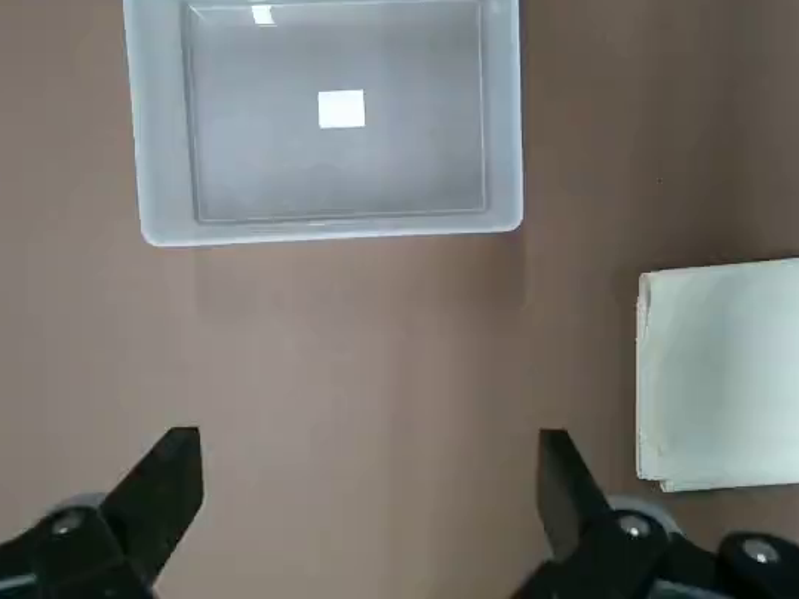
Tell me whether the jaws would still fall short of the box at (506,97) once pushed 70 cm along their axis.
No.
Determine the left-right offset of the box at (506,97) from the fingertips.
9.0 cm right.
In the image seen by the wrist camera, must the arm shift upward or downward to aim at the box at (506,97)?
Up.
